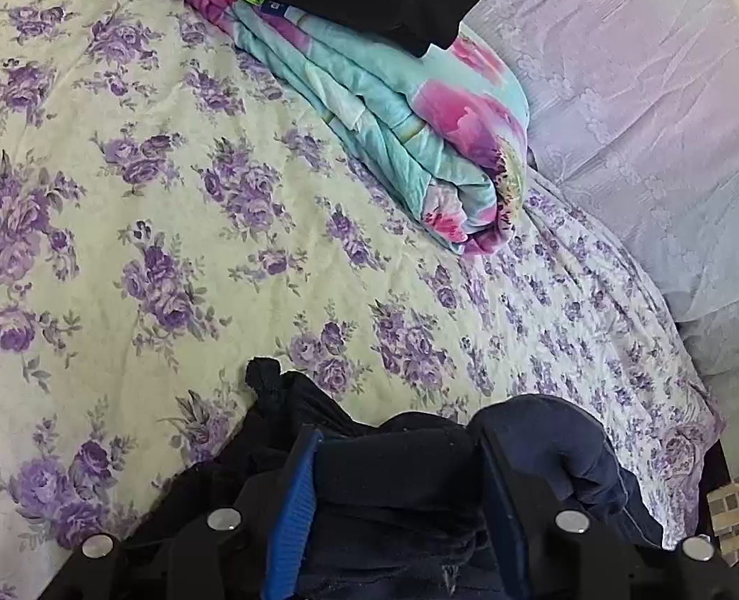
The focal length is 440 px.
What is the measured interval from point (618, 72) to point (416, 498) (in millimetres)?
761

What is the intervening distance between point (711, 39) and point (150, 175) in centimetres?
85.5

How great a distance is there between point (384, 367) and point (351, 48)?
26.6 cm

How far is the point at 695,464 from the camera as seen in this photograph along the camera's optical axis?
795mm

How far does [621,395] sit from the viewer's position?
711 millimetres

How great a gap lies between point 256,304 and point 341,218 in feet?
0.367

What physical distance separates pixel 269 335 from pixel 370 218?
152mm

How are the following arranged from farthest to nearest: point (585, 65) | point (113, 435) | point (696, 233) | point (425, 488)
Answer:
1. point (696, 233)
2. point (585, 65)
3. point (113, 435)
4. point (425, 488)

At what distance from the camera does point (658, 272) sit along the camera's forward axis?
748mm

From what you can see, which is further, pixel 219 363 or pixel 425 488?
pixel 219 363

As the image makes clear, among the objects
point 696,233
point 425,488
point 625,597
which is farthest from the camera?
point 696,233

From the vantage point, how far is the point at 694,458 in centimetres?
80.0

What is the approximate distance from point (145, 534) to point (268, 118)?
0.280 metres

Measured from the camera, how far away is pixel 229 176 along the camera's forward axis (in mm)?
246

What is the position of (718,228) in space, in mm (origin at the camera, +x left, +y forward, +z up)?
(-687, 654, 159)

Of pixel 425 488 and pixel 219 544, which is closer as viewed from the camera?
pixel 219 544

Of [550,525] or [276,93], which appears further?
[276,93]

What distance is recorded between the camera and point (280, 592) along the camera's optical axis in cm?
6.5

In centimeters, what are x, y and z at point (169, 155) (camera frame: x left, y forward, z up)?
(11.1, 21.5, 8.1)

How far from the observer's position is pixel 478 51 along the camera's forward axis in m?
0.520

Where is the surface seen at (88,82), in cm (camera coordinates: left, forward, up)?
(16.2, 18.8, 12.7)

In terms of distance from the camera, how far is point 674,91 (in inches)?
22.14

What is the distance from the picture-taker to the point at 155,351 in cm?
16.4
